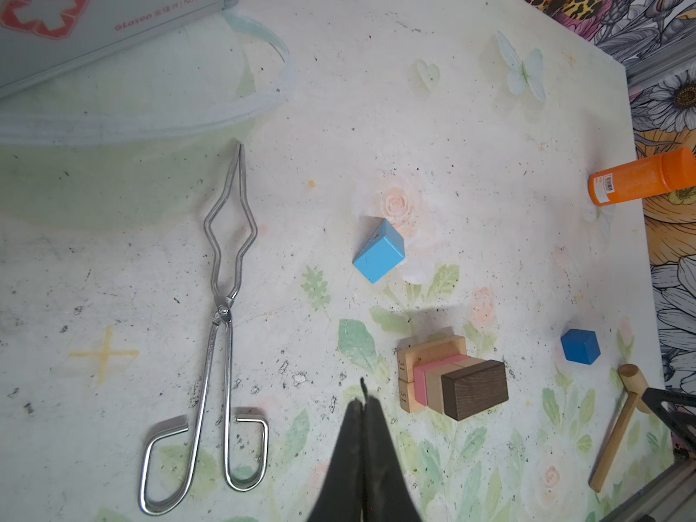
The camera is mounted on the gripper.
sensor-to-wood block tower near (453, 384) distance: 22.4 centimeters
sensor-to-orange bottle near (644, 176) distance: 38.1 centimeters
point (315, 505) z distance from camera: 6.2 centimeters
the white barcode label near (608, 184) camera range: 42.0 centimeters
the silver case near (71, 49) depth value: 18.2 centimeters
